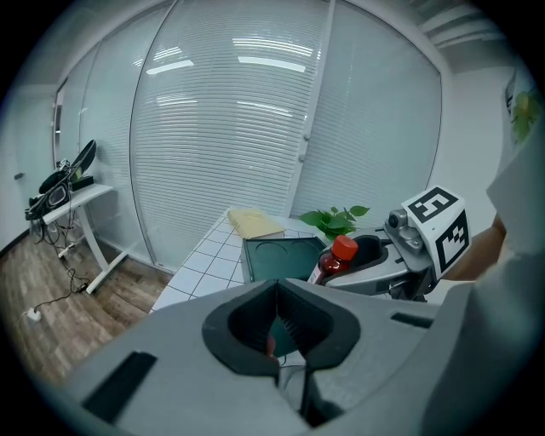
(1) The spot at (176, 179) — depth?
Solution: 25.4 in
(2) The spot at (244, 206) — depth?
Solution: 28.5 in
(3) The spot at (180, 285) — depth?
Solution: 9.4 in
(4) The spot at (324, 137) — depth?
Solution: 22.4 in
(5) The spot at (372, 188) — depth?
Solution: 26.5 in
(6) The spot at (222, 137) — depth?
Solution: 22.4 in
